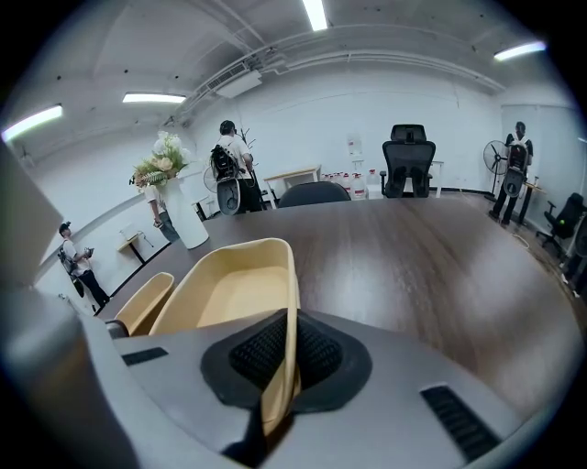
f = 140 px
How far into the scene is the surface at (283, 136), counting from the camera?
254.1 cm
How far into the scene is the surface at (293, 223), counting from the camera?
38.2 cm
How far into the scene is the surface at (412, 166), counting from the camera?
100.0 cm
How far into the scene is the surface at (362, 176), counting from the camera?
219.5 cm
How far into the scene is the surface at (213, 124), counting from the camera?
259.9 cm
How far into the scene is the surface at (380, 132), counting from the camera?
196.5 cm
